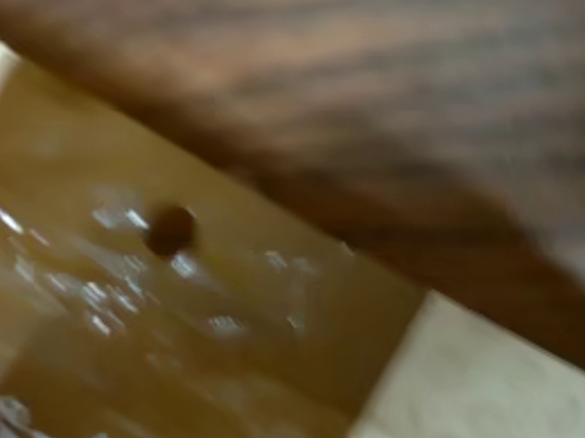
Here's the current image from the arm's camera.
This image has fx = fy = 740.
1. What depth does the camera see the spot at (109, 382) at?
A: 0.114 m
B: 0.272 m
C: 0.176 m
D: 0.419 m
A
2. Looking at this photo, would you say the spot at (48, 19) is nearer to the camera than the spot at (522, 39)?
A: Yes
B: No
B
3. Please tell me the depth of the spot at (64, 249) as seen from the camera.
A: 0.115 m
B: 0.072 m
A
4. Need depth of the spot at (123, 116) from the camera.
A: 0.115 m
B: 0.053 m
A
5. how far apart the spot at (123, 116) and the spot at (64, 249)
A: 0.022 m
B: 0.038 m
A
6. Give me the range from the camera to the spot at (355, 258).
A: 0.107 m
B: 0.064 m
A
